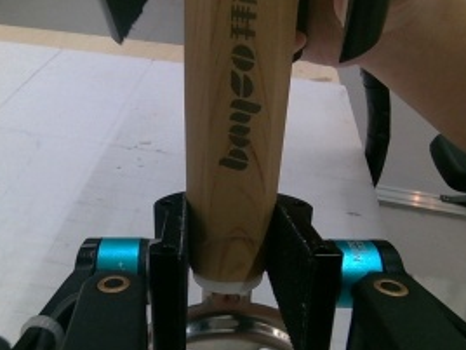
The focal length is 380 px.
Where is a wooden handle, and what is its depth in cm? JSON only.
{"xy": [240, 28], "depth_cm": 7.1}
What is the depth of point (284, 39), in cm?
7.3
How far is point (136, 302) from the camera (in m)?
0.06
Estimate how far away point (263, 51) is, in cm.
7.2
